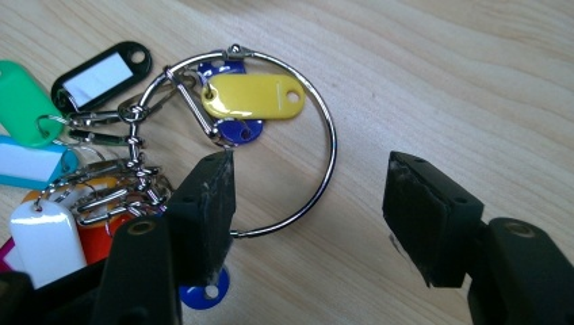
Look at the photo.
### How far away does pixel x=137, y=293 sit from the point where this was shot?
About 5.0 cm

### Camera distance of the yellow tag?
About 13.5 cm

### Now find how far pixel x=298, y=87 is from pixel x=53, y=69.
About 11.7 cm

